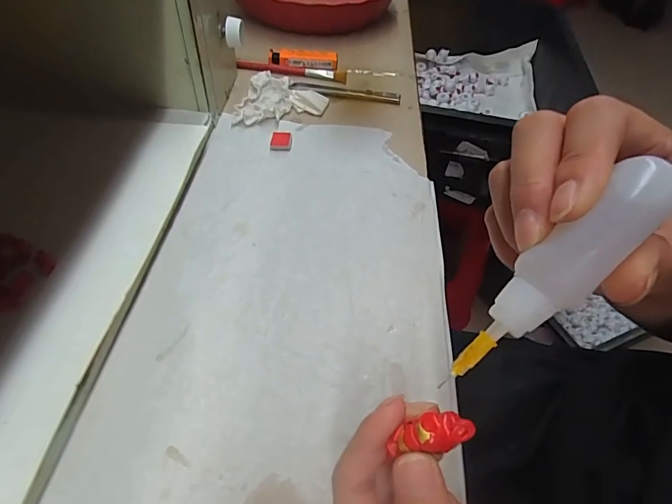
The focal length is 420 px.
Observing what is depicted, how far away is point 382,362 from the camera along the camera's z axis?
260 mm

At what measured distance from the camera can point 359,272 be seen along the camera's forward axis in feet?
1.00

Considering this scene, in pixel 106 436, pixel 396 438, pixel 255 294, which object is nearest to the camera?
pixel 396 438

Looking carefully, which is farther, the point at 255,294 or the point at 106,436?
the point at 255,294

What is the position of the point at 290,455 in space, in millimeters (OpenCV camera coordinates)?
(-25, 111, 227)

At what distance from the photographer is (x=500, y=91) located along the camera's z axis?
0.97 metres

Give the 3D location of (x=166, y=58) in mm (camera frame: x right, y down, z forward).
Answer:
(-145, -166, 357)

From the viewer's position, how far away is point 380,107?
460 millimetres

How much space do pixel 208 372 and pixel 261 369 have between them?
3.1cm

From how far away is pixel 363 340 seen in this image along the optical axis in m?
0.27

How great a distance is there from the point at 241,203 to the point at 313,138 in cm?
10.8

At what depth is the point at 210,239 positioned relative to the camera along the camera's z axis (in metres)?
0.32

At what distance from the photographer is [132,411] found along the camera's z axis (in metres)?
0.23

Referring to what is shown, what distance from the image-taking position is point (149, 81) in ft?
1.23

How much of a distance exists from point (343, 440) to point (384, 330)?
0.239ft

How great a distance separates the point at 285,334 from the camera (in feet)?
0.88

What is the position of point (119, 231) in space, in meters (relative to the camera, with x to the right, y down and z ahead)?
(-0.159, -0.015, 0.306)

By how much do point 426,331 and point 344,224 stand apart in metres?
0.11

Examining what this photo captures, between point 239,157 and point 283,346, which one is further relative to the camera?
point 239,157

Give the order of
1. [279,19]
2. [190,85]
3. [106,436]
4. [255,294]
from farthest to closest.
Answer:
[279,19]
[190,85]
[255,294]
[106,436]

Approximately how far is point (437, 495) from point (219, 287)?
194 mm

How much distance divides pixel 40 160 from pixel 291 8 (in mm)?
339

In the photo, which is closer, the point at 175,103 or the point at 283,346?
the point at 283,346
